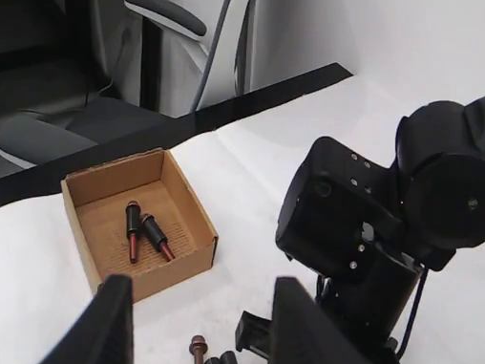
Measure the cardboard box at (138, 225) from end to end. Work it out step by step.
Actual span ≈ 12.9 cm
Edges: (77, 245), (202, 206)
Span in the image = sqrt((202 - 77)^2 + (245 - 206)^2) = 131 px
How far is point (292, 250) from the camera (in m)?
0.28
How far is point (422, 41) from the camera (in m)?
0.62
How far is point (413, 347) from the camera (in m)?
0.43
